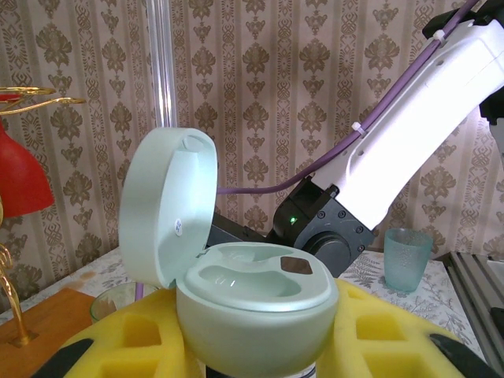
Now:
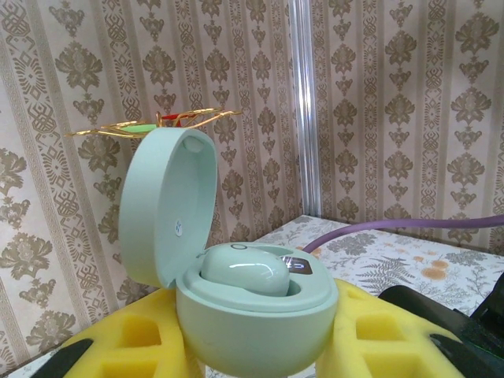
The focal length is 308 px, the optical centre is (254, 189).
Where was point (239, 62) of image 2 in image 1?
[84, 46]
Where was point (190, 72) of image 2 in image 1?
[13, 46]
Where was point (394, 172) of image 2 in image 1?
[252, 176]
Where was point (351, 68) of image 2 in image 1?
[211, 72]
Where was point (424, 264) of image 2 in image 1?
hidden
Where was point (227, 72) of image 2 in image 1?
[69, 55]
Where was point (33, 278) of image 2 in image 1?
out of view
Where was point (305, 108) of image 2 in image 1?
[164, 107]
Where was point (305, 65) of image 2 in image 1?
[164, 62]
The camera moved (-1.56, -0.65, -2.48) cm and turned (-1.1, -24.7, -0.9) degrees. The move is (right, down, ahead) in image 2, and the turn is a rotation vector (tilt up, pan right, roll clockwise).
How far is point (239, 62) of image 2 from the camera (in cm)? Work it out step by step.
Same point in image 1: (84, 46)
Lens distortion: small
Without the rotation = (84, 46) rotated by (1.1, 24.7, 0.9) degrees = (233, 55)
Parallax in y = 55 - 62 = -7 px, too small to triangulate
Estimated depth ≈ 71.6 cm
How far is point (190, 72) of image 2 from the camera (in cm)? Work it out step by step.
Same point in image 1: (13, 46)
Lens distortion: small
Without the rotation = (13, 46) rotated by (1.1, 24.7, 0.9) degrees = (182, 65)
Parallax in x = 182 - 190 = -8 px, too small to triangulate
Estimated depth ≈ 63.0 cm
